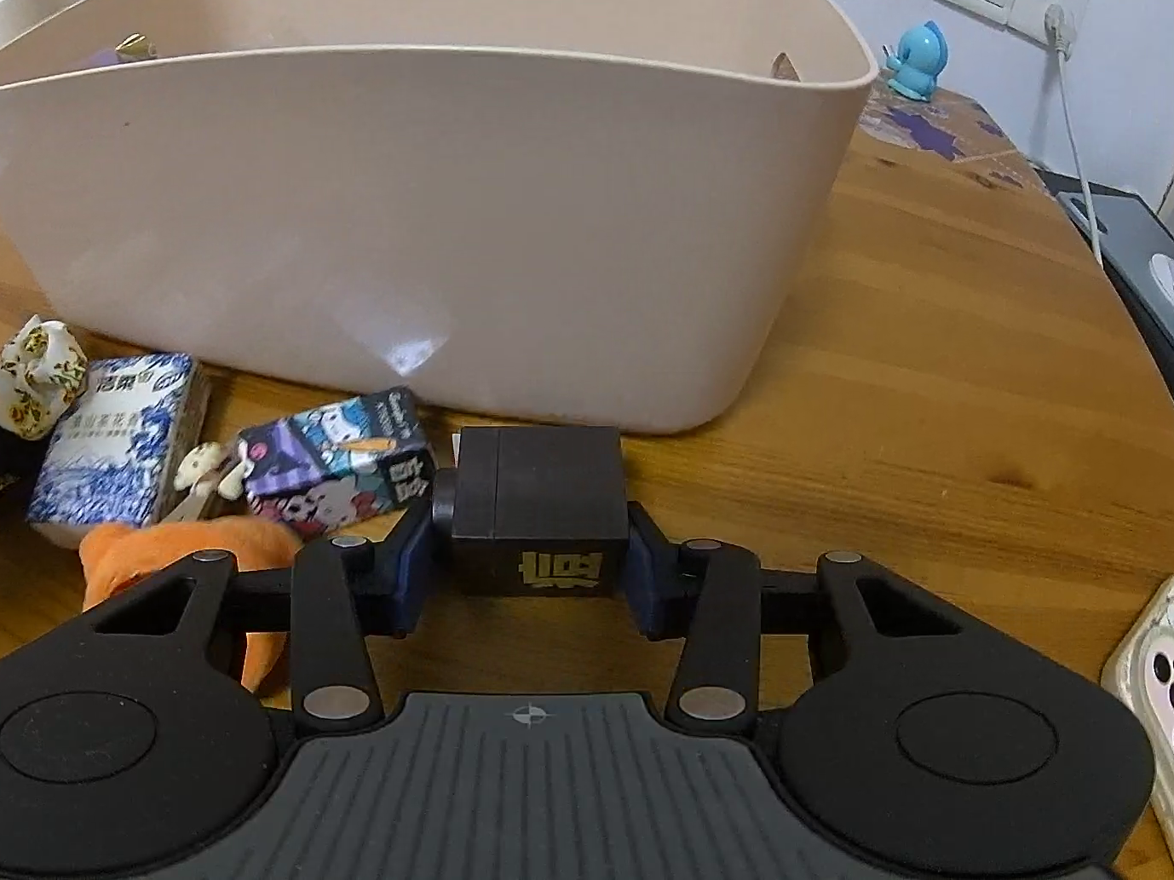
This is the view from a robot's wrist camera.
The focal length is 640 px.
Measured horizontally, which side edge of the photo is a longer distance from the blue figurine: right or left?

left

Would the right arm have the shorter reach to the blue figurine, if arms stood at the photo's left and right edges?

yes

